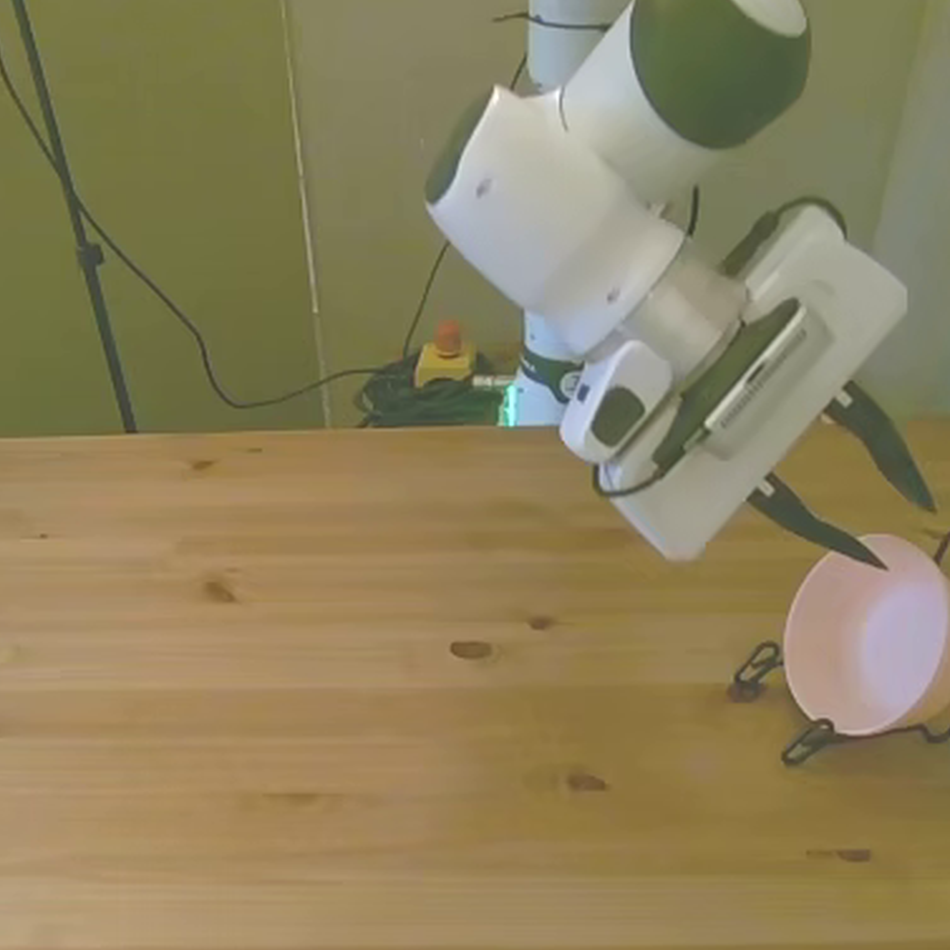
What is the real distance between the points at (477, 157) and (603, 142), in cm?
8.2
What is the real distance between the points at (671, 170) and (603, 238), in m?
0.07
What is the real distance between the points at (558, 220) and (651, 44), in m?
0.10
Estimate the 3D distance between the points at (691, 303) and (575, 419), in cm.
9.1
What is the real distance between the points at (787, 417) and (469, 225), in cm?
20.5
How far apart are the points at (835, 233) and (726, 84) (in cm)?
10.8
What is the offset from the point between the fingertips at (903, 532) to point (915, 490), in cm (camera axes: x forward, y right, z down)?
-1.6, 0.0, -2.5
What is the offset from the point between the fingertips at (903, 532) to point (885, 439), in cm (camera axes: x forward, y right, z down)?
-2.1, -2.0, -5.3
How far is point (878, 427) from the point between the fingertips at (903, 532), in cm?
6.9
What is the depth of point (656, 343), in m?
0.52
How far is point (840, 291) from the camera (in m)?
0.54
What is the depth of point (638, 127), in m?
0.52
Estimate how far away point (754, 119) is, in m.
0.50
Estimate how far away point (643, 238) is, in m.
0.52
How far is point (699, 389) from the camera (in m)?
0.54
